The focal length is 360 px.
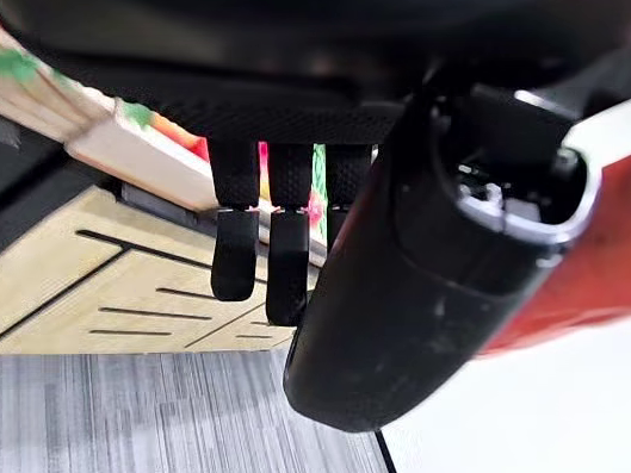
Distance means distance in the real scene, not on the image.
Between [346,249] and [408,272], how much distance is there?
0.013 m

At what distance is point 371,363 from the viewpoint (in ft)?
0.228

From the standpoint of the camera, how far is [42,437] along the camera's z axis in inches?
27.52

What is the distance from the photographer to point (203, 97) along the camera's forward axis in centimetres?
6.2

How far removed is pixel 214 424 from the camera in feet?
3.442

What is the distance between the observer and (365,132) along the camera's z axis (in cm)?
8.7

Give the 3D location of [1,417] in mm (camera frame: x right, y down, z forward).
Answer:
(-561, 325, 662)

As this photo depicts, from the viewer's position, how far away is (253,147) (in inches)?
5.24

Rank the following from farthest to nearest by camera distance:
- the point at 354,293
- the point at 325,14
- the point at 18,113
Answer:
the point at 18,113
the point at 354,293
the point at 325,14

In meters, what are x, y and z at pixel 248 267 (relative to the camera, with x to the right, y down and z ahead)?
(-0.028, 0.013, 0.154)

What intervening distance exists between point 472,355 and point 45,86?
292 mm

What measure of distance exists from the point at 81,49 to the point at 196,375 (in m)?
1.157

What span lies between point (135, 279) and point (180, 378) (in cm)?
58.1

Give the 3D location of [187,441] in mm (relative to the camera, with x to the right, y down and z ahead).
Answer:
(-329, 531, 953)

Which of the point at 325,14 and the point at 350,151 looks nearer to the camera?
the point at 325,14

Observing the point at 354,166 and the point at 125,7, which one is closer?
the point at 125,7

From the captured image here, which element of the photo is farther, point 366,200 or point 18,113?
point 18,113

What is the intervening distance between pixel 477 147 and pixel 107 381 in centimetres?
100.9

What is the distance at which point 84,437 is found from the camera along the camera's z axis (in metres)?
0.762

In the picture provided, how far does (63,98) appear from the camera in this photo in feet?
0.820

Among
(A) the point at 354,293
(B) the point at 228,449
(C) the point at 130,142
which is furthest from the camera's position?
(B) the point at 228,449

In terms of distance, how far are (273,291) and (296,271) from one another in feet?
0.042

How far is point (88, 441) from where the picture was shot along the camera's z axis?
30.11 inches
